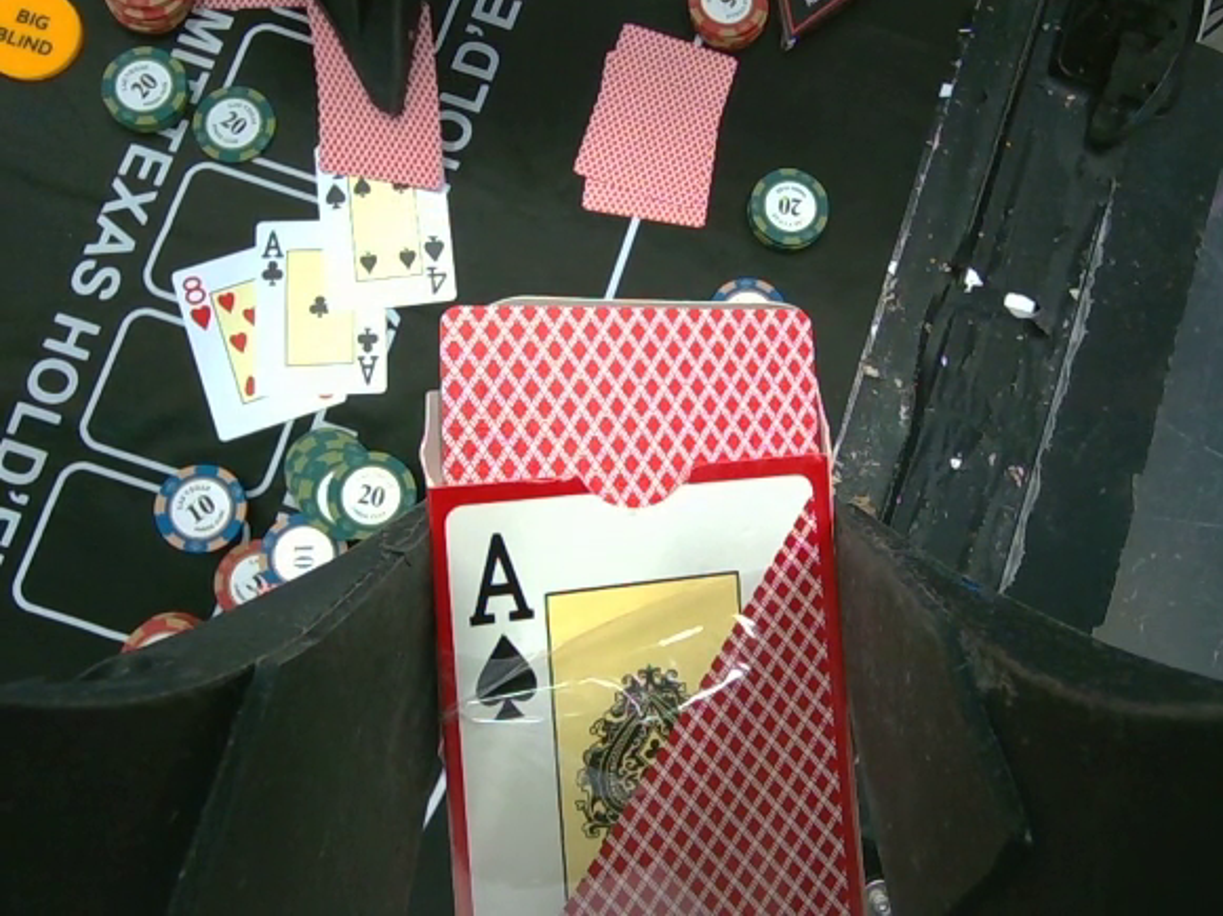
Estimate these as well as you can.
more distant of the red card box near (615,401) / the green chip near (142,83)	The green chip
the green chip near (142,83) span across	0.04 m
